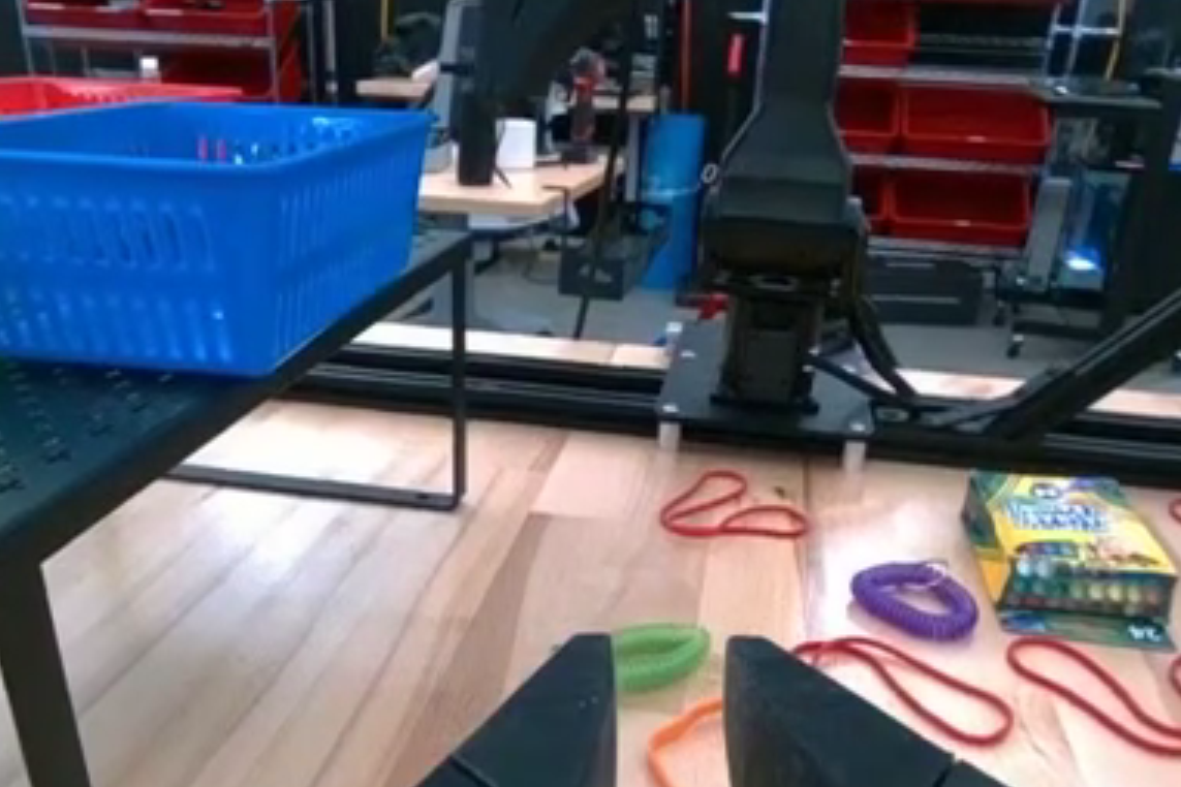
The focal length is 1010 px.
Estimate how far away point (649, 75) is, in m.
3.616
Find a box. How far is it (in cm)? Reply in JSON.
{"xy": [1080, 571], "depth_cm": 43.0}
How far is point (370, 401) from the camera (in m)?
0.640
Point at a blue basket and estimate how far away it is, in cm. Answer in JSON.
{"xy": [156, 237], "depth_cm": 24.2}
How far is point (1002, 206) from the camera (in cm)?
399.2
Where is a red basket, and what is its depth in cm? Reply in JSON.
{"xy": [968, 122], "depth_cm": 385.3}
